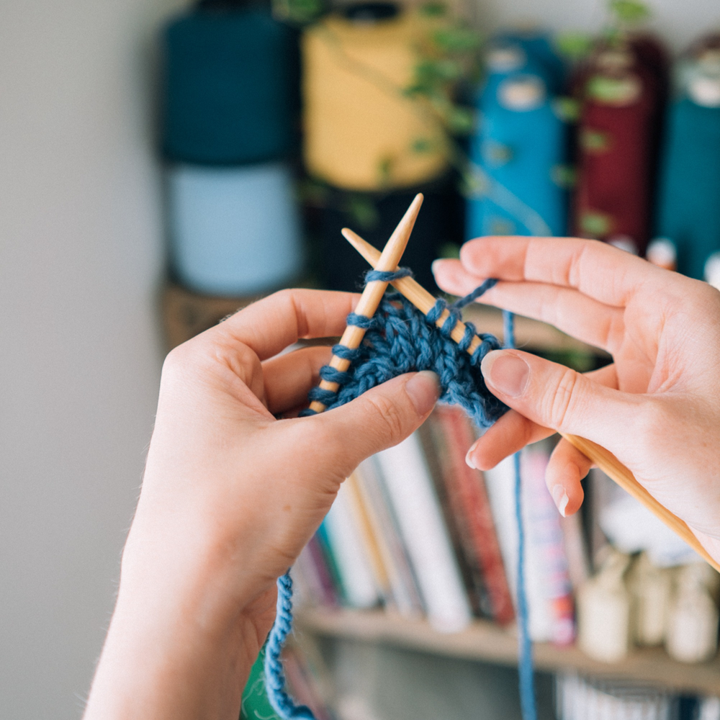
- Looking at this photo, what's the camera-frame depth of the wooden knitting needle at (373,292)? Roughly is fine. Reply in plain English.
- The wooden knitting needle at (373,292) has a depth from the camera of 422 millimeters.
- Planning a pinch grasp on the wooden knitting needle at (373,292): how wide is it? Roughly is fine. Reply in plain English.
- To grasp the wooden knitting needle at (373,292), the gripper must open about 7 millimeters.
